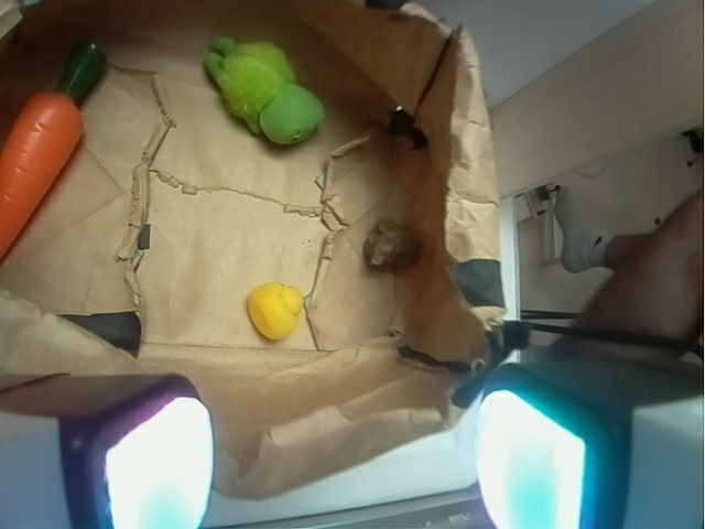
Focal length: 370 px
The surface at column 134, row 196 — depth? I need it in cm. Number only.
19.8
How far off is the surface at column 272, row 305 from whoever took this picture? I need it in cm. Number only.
20.1
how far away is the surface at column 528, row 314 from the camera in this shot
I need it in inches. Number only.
11.7
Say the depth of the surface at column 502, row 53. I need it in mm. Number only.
232
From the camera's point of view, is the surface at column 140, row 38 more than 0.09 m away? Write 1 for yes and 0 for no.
1
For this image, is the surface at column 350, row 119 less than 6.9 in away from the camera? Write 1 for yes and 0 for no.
0
